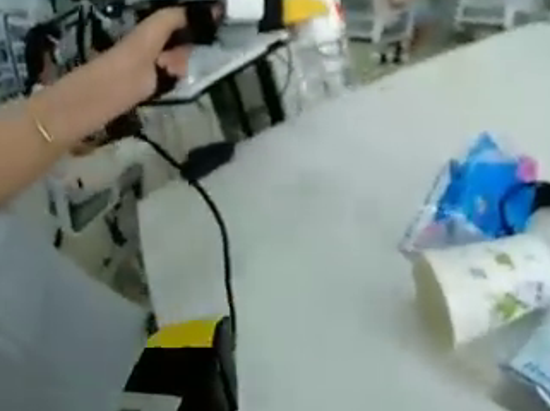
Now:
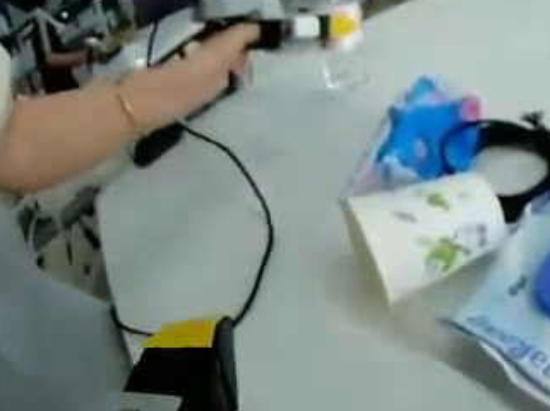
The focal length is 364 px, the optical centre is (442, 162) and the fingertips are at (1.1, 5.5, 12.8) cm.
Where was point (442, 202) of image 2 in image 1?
[508, 261]
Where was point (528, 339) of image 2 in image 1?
out of view
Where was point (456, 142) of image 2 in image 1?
[514, 202]
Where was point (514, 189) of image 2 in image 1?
out of view
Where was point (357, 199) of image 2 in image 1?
[432, 252]
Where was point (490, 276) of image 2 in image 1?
[542, 328]
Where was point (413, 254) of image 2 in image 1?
[481, 306]
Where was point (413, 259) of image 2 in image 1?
[480, 310]
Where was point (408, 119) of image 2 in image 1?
[470, 175]
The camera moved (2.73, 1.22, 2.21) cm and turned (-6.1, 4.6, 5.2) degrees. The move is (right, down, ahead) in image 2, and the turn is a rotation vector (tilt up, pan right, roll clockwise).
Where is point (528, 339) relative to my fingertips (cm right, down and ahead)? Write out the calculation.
Same point in image 1: out of view, so can't triangulate
Depth by eye ≈ 17.0 cm
Right of the camera ≈ 4.5 cm
Down from the camera ≈ 9.3 cm
From the fingertips = (right, down, depth) − fingertips = (4.5, 9.3, 17.0) − (1.1, 5.5, 12.8) = (3.4, 3.8, 4.2) cm
Between the fingers? no
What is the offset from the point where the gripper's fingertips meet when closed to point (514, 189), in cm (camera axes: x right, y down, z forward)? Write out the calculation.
Same point in image 1: out of view, so can't triangulate
Depth by eye ≈ 27.7 cm
Right of the camera = (x − centre x) × depth / focal length = (514 − 442) × 27.7 / 364 = 5.5 cm
Down from the camera = (y − centre y) × depth / focal length = (189 − 162) × 27.7 / 364 = 2.1 cm
From the fingertips = (right, down, depth) − fingertips = (5.5, 2.1, 27.7) − (1.1, 5.5, 12.8) = (4.4, -3.4, 14.9) cm
Between the fingers? no
